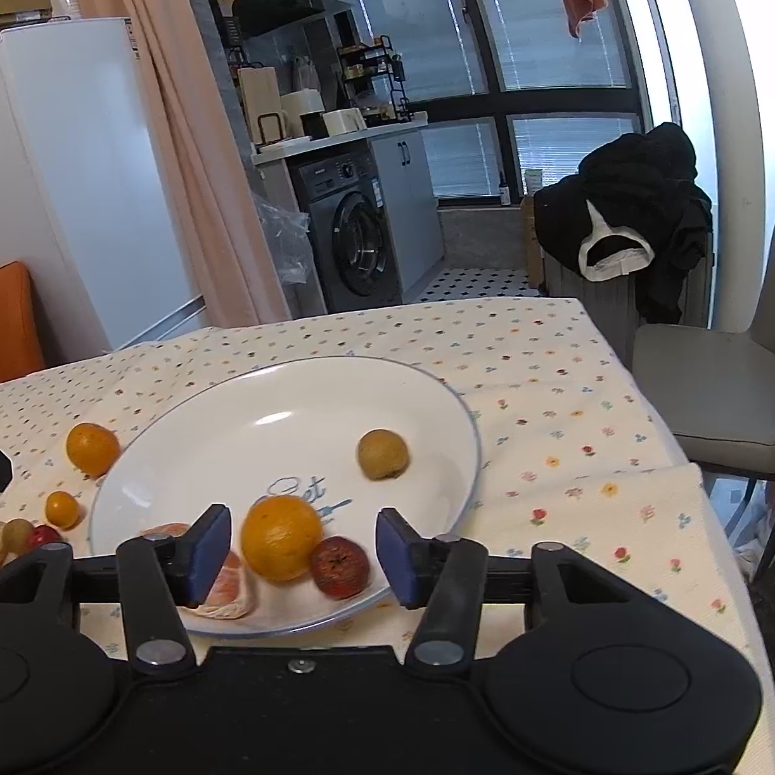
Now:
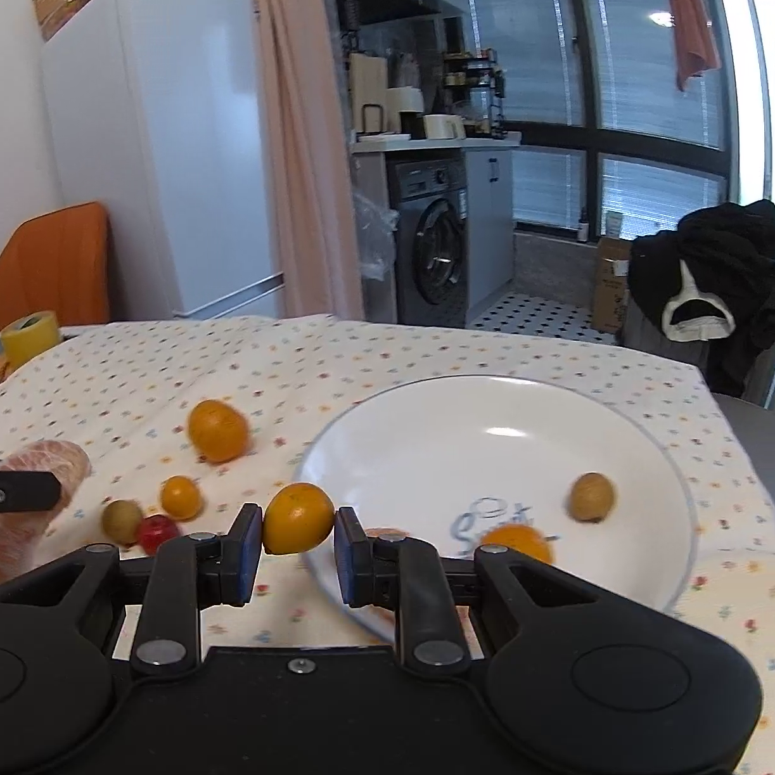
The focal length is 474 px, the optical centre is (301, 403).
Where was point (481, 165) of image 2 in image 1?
[390, 151]
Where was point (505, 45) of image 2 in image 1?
[398, 29]
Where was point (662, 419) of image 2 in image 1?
[524, 358]
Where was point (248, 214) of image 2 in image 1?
[157, 245]
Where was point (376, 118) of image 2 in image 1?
[274, 126]
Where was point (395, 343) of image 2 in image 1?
[263, 340]
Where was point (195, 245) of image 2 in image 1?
[111, 285]
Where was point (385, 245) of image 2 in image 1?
[301, 248]
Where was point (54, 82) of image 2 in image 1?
out of view
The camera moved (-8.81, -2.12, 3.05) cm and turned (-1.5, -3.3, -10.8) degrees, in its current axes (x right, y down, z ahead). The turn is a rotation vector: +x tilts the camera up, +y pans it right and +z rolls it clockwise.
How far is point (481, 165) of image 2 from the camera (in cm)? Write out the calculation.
Match in image 1: (390, 151)
Lens distortion: too large to triangulate
Depth by eye ≈ 192.1 cm
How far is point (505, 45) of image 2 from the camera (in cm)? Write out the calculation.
Match in image 1: (398, 29)
Lens distortion: too large to triangulate
Depth by eye ≈ 195.5 cm
